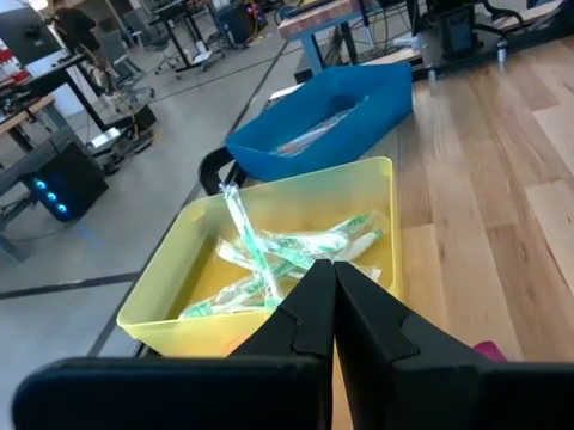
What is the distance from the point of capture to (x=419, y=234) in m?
0.386

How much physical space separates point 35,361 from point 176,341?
81.89 inches

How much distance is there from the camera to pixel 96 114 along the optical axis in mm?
4308

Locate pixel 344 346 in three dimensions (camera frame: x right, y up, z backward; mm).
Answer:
(13, -30, -87)

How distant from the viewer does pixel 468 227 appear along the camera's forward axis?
367mm

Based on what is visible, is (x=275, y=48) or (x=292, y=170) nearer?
(x=292, y=170)

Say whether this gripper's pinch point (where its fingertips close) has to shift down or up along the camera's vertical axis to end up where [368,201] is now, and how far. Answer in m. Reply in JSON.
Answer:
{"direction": "up", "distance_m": 0.035}

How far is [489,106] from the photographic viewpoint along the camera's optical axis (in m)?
0.517

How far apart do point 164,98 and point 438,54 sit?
5.255 m

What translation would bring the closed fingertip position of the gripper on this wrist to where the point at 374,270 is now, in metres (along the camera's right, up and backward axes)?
(0.057, -0.025, -0.199)

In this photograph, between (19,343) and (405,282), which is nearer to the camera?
(405,282)

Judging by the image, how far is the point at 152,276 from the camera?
40.8 centimetres

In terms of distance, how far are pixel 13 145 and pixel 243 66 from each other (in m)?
2.913

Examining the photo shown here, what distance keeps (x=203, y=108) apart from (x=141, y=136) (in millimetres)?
754

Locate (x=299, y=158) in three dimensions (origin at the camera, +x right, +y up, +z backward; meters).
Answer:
(0.016, 0.070, -0.478)

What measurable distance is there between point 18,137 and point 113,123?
1177 millimetres

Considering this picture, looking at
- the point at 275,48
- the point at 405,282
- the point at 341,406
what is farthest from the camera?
the point at 275,48

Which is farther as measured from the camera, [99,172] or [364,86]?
[99,172]

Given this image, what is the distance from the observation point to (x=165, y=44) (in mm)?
6062

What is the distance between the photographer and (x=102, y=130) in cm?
431.5

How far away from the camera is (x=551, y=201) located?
0.350 meters

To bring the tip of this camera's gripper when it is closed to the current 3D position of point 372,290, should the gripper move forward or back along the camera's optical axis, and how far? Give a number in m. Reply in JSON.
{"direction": "back", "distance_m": 0.024}

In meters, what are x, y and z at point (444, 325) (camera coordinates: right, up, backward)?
(0.124, -0.087, -0.299)

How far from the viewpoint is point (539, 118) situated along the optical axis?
0.453 metres

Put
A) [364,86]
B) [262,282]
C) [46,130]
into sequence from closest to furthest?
[262,282] < [364,86] < [46,130]

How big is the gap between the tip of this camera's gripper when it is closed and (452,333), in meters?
0.225

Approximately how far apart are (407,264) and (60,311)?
7.885ft
